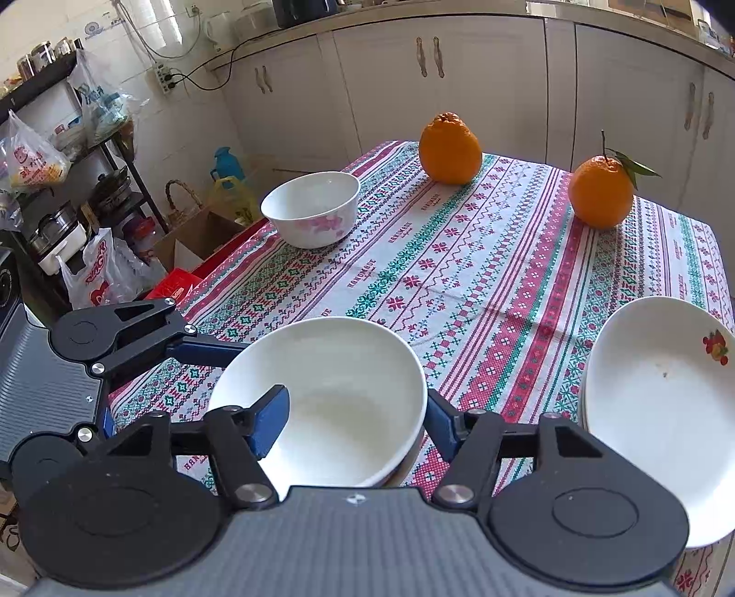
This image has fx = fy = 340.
Give the depth of the stacked white bowl at 321,399 relative to the camera.
[A] 173 millimeters [B] 295 millimeters [C] 101 millimeters
[A] 173 millimeters
How far back from the lens is the spot at pixel 406,195?
[A] 613 millimeters [B] 1460 millimeters [C] 946 millimeters [D] 397 millimeters
[D] 397 millimeters
Estimate how far from the lens the spot at pixel 208,247 is.
[A] 1061 millimeters [B] 705 millimeters
[A] 1061 millimeters
Say the depth of the spot at pixel 635,284.
[A] 142 millimeters [B] 243 millimeters [C] 48 millimeters [D] 83 millimeters
[B] 243 millimeters
How far is the spot at pixel 164,426 from me, looking through this camera?
[A] 80 millimeters [B] 40 millimeters [C] 20 millimeters [D] 162 millimeters
[A] 80 millimeters
